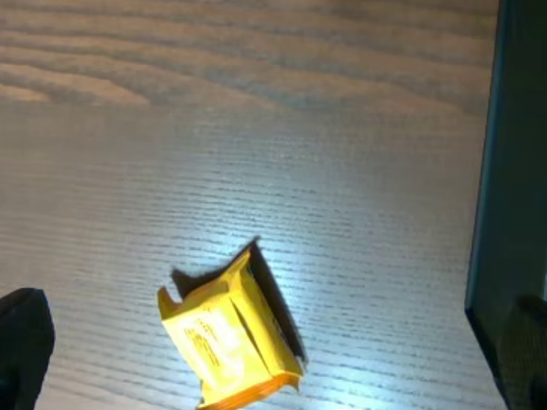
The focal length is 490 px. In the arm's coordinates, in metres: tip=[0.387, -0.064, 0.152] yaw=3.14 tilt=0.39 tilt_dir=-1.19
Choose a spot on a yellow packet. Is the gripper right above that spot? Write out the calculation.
Yellow packet: at (219, 324)
Spot straight below the gripper: (318, 178)
Gap right in the image ≈ -0.047 m
Gap up in the image ≈ -0.071 m
Image right, in the arm's axes = (cos(yaw), sin(yaw)) = (cos(3.14), sin(3.14)) = (-1.000, 0.002)
Image up, in the arm's axes = (-sin(yaw), cos(yaw)) = (-0.002, -1.000)
Move = gap right × image right + gap up × image up = -0.047 × (-1.000, 0.002) + (-0.071) × (-0.002, -1.000) = (0.047, 0.071) m
Target = tip + move = (0.387, -0.064) + (0.047, 0.071) = (0.434, 0.007) m
Length of the move = √(0.047² + 0.071²) = 0.085 m
Lined up (within 0.02 m)? 0.085 ≥ 0.02, so no
